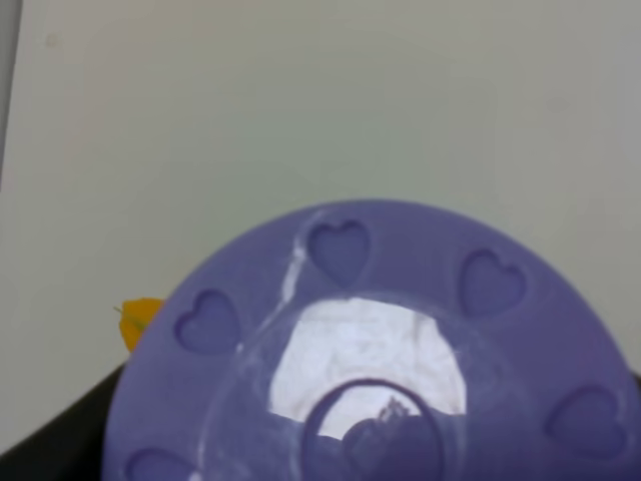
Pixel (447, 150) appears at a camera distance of 265 mm.
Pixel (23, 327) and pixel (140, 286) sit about 101 mm from each other.
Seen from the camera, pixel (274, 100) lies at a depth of 312 mm.
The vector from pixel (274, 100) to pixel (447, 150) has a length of 97 mm.
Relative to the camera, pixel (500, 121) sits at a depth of 255 mm.
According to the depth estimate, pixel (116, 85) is 369 mm from the camera.
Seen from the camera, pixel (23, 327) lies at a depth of 388 mm.
